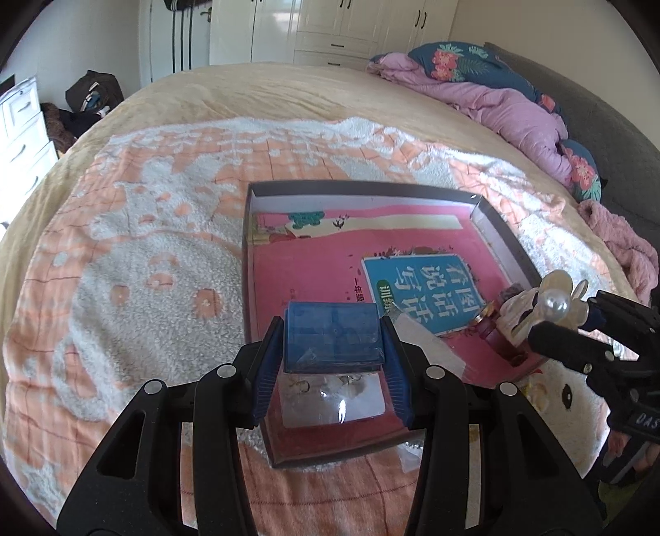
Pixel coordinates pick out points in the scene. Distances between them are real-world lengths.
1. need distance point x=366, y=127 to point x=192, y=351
43.9 centimetres
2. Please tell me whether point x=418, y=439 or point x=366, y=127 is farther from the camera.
point x=366, y=127
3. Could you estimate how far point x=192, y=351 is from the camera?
15.4 centimetres
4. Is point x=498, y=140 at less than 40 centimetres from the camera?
no
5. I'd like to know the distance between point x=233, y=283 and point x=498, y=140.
111.0 centimetres
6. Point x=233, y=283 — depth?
19.6 centimetres
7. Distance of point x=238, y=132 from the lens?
37.3 centimetres
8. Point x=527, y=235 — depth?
33.1 centimetres
